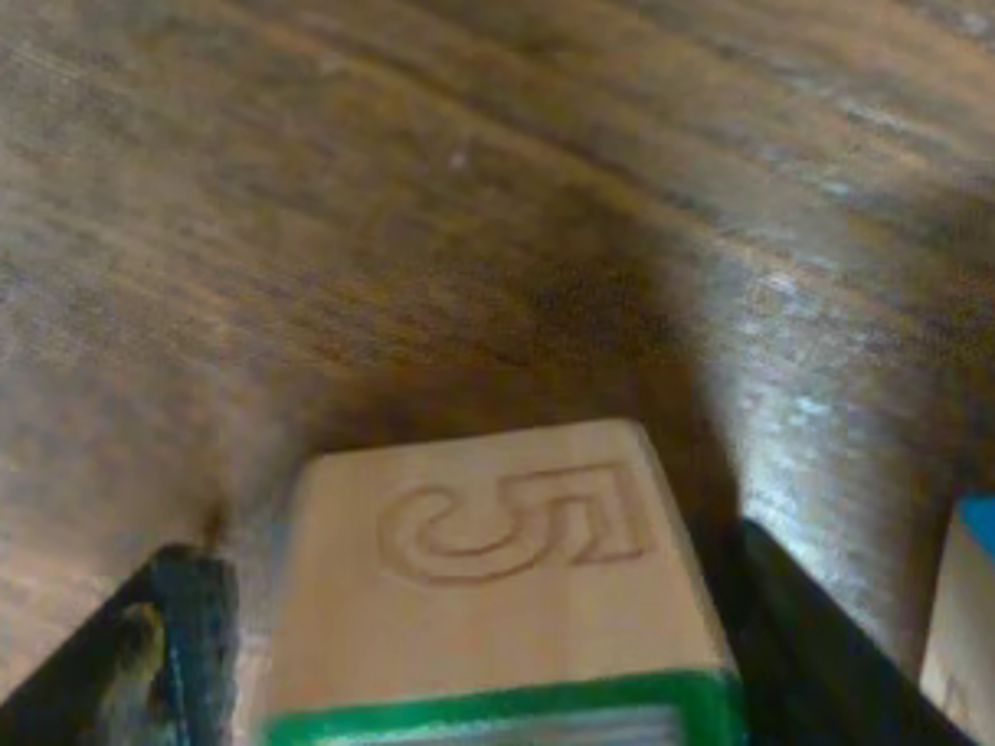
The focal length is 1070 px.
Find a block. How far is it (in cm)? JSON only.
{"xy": [499, 652], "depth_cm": 6.9}
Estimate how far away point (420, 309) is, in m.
0.09
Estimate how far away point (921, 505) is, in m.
0.10
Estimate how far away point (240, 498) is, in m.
0.10
